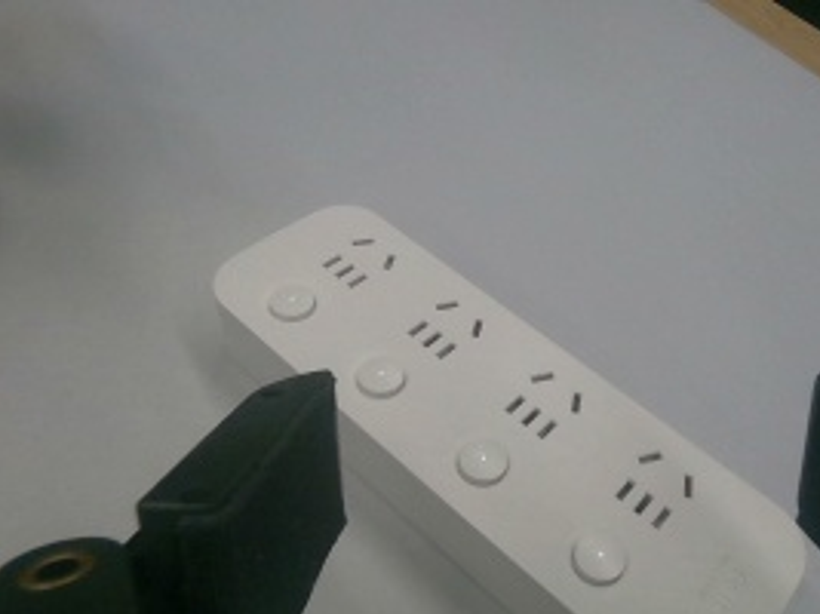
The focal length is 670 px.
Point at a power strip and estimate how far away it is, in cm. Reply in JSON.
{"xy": [634, 554], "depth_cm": 18.3}
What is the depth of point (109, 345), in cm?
24.0
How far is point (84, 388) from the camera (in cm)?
22.8
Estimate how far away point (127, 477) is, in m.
0.211
